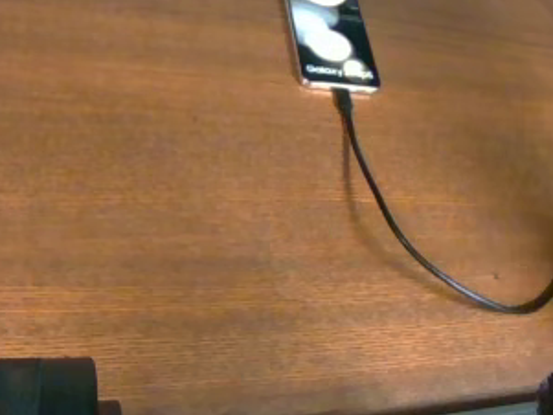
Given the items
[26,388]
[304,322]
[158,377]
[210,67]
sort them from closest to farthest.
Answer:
[26,388], [158,377], [304,322], [210,67]

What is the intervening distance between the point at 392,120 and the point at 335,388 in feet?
0.743

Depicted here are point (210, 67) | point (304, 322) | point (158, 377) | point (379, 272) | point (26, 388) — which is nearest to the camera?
point (26, 388)

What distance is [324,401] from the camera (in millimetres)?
357

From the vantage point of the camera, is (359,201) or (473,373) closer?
(473,373)

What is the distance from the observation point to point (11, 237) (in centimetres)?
34.4

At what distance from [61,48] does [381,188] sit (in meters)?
0.253

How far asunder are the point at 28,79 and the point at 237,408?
0.830 feet

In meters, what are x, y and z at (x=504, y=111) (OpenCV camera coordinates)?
(0.206, -0.087, 0.538)

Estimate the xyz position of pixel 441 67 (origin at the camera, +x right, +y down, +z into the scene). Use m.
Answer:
(0.150, -0.128, 0.539)

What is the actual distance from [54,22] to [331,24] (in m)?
0.226

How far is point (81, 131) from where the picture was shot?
390 mm

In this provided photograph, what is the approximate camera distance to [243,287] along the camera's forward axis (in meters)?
0.375

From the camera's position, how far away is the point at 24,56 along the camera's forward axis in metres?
0.404

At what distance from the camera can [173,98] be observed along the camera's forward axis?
0.427 metres

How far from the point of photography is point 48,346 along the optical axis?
0.323 meters

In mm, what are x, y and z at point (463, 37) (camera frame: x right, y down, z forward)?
(181, -164, 572)

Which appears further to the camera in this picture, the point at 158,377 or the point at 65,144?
the point at 65,144

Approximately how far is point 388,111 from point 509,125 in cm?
12.3

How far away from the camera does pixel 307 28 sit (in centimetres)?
49.8

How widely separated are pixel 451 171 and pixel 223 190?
0.631ft

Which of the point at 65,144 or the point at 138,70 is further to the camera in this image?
the point at 138,70

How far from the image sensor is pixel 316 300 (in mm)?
388
